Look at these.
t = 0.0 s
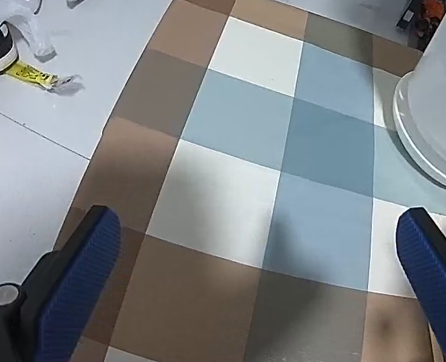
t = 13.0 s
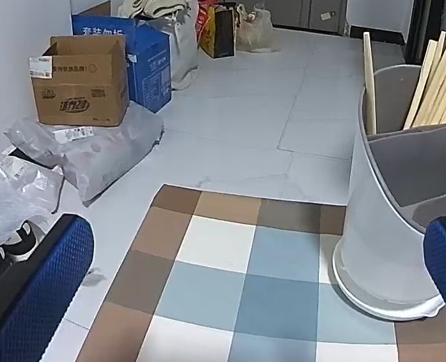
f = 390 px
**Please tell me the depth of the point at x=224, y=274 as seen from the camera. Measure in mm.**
roughly 336 mm

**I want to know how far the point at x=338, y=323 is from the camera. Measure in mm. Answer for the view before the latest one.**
roughly 198 mm

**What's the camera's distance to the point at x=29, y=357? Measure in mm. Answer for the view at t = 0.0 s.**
roughly 65 mm

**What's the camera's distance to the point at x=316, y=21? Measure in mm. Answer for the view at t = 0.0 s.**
roughly 312 mm

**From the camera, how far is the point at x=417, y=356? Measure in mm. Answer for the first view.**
roughly 192 mm

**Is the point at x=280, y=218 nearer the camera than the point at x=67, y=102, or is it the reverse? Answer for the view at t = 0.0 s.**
the point at x=280, y=218

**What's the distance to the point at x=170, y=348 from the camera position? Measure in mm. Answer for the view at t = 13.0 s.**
roughly 275 mm

